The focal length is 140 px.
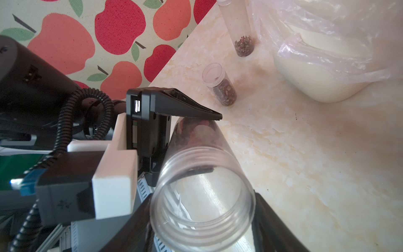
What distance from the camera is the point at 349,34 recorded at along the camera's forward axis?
12.0cm

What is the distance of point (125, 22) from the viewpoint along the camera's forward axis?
1.658ft

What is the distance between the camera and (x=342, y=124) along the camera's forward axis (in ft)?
0.92

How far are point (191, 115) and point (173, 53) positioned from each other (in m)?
0.61

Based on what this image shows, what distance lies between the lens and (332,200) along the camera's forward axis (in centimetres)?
25.4

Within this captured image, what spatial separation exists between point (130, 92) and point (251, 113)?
0.31 meters

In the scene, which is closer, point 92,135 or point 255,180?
point 92,135

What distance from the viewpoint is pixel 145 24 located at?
1.781 feet

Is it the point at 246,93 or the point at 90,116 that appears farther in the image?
the point at 246,93

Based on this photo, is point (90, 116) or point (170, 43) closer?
point (90, 116)

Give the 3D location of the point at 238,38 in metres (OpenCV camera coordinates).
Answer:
(0.100, -0.213, 0.390)

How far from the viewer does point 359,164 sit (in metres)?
0.25

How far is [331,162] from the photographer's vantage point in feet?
0.89

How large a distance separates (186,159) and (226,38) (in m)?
0.51

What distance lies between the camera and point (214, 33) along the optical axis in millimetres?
531

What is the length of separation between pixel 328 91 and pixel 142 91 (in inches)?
12.37

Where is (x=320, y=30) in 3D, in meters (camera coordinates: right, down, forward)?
(0.111, -0.080, 0.133)

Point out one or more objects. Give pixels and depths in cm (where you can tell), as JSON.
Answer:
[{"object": "standing jar", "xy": [238, 26], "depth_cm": 35.6}, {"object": "clear cylindrical jar", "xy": [219, 153]}]
